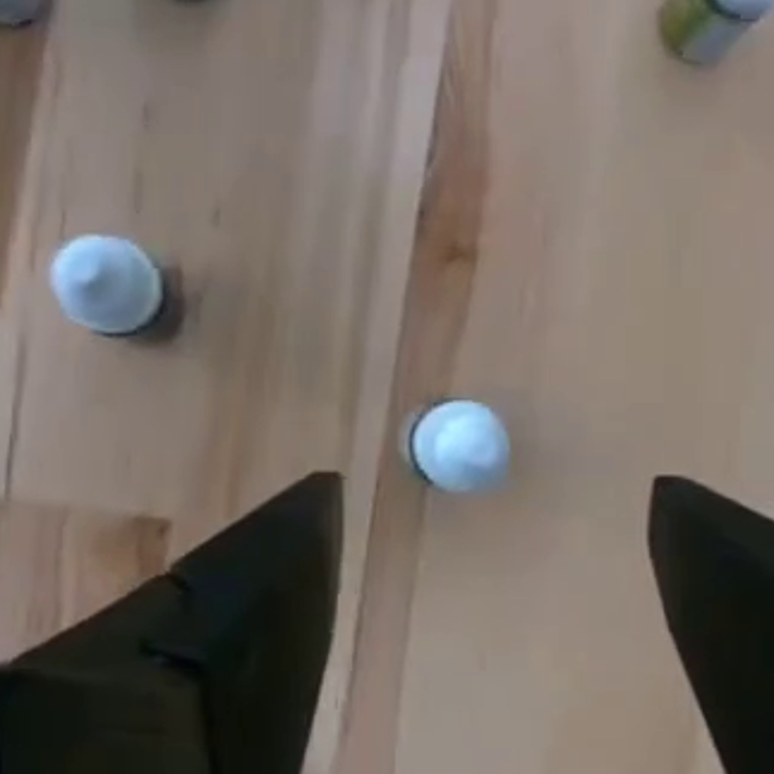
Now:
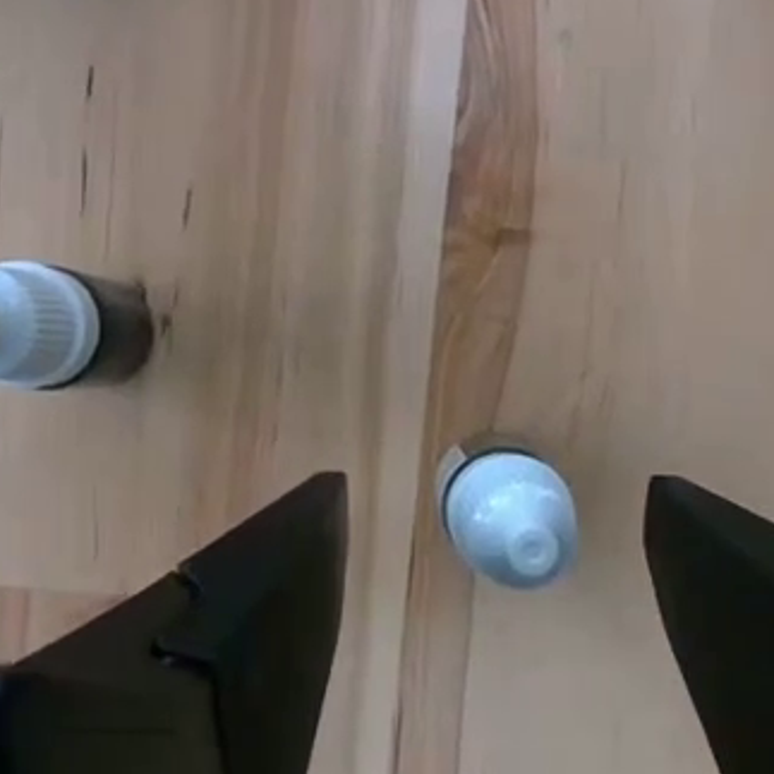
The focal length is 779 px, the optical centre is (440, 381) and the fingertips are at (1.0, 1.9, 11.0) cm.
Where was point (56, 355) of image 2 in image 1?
[137, 307]
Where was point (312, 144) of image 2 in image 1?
[317, 173]
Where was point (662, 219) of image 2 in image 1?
[573, 248]
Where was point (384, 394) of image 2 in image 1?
[362, 366]
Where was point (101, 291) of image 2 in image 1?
[160, 267]
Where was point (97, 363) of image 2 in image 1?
[156, 319]
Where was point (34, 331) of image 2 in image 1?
[130, 285]
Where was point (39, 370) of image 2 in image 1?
[123, 317]
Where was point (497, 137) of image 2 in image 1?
[455, 179]
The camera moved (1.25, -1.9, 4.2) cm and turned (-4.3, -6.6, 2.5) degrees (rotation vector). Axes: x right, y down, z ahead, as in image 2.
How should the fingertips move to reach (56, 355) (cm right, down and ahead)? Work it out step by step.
Same point in image 1: (137, 307)
Lens distortion: small
Without the rotation = (137, 307) rotated by (4.3, 6.6, -2.5) degrees = (230, 262)
Disparity in x = 230 - 56 = 174 px
Pixels from centre = 230 - 440 = -210 px
Depth = (focal length * move right - pixels from centre * move ahead) / disparity = (779 * 1.25 - (-210) * 4.2) / 174 = (973.75 - (-882)) / 174 = 1855.75 / 174 = 10.7 cm
Right of the camera = (x - centre x) * depth / focal length = (56 - 440) * 10.7 / 779 = -5.3 cm
Down from the camera = (y - centre y) * depth / focal length = (355 - 381) * 10.7 / 779 = -0.4 cm
From the fingertips = (right, down, depth) - fingertips = (-5.3, -0.4, 10.7) - (1.0, 1.9, 11.0) = (-6.3, -2.3, -0.3) cm
If I closed now, would that point be between the fingertips? no
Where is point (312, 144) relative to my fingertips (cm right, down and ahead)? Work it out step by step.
Same point in image 1: (317, 173)
Lens distortion: small
Without the rotation = (317, 173) rotated by (4.3, 6.6, -2.5) degrees = (396, 116)
Disparity in x = 396 - 312 = 84 px
Pixels from centre = 396 - 440 = -44 px
Depth = (focal length * move right - pixels from centre * move ahead) / disparity = (779 * 1.25 - (-44) * 4.2) / 84 = (973.75 - (-184.8)) / 84 = 1158.55 / 84 = 13.8 cm
Right of the camera = (x - centre x) * depth / focal length = (312 - 440) * 13.8 / 779 = -2.3 cm
Down from the camera = (y - centre y) * depth / focal length = (144 - 381) * 13.8 / 779 = -4.2 cm
From the fingertips = (right, down, depth) - fingertips = (-2.3, -4.2, 13.8) - (1.0, 1.9, 11.0) = (-3.3, -6.1, 2.8) cm
If I closed now, would that point be between the fingertips? no
